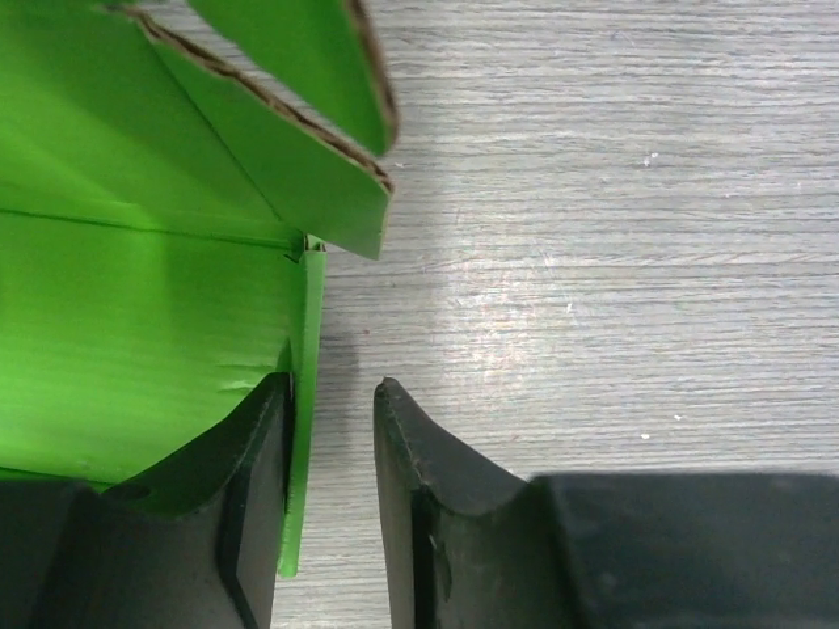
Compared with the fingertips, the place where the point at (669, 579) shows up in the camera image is lower.
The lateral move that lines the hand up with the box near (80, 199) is 6 centimeters left.
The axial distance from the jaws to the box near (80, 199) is 3 centimeters.
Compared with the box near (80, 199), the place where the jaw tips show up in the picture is lower.
